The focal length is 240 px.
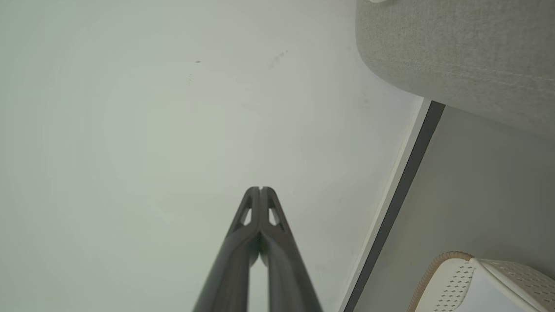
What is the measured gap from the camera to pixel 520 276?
0.314m

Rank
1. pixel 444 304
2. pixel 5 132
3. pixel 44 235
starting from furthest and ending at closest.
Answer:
pixel 44 235
pixel 5 132
pixel 444 304

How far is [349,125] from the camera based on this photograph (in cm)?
60.5

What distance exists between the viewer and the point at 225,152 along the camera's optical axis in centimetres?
59.6

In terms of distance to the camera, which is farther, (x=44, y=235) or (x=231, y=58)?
(x=44, y=235)

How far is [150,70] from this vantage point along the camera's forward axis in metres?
0.508

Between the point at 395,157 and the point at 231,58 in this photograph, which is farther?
the point at 395,157

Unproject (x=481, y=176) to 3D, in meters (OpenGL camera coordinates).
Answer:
(0.430, -0.044, -0.511)

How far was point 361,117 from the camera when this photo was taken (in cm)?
60.0

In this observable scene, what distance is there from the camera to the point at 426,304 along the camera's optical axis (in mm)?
419

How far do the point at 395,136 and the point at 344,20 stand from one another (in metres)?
0.301

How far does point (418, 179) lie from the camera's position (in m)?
0.685

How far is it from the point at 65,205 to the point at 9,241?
0.248 metres

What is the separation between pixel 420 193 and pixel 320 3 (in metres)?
0.539

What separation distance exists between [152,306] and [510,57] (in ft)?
3.455

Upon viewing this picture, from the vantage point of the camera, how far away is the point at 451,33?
20.7cm

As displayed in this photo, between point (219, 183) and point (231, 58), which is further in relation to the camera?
point (219, 183)

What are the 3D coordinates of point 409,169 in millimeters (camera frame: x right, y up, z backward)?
(357, -37, -663)

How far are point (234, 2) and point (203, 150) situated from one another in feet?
1.053

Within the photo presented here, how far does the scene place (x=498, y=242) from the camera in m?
0.453

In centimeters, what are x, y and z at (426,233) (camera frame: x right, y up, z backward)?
(39.6, -20.5, -63.3)

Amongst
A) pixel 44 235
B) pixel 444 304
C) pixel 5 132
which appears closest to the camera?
pixel 444 304

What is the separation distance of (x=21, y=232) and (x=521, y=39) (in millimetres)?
1041
